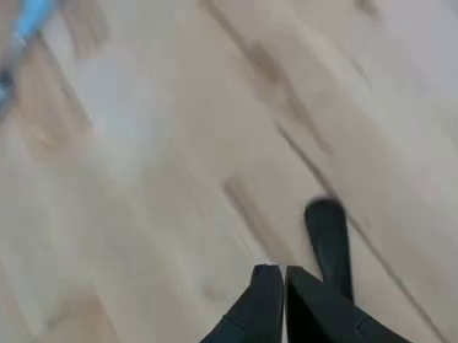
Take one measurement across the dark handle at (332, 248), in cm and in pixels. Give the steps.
Real size ≈ 1.7 cm
Endpoints: (313, 251), (348, 247)
Size in pixels = sqrt((348 - 313)^2 + (251 - 247)^2) = 35 px
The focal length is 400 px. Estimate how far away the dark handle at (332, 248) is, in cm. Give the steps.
Distance from the camera = focal length * real size / size in pixels = 400 * 1.7 / 35 = 19.4 cm
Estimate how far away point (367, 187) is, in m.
0.202
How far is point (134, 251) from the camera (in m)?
0.217
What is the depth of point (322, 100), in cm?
21.9
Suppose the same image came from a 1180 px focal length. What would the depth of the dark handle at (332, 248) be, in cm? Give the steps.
Distance from the camera = focal length * real size / size in pixels = 1180 * 1.7 / 35 = 57.3 cm
